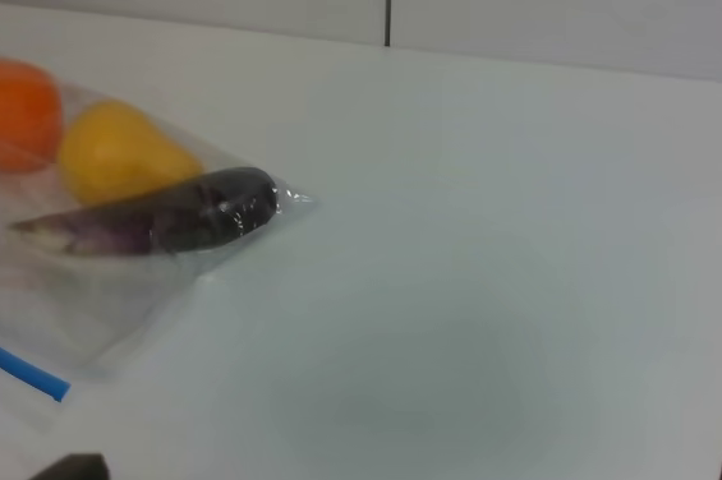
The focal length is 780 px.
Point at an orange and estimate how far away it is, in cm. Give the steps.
Pixel: (21, 101)
Endpoints: (21, 63), (21, 171)
Apparent span = 171 − 63 = 108 px
Physical span ≈ 7.4 cm
Depth = focal length × physical span / apparent span = 780 × 7.4 / 108 = 53.4 cm
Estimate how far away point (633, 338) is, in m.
0.486
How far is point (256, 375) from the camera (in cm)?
46.3
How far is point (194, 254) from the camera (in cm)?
52.7
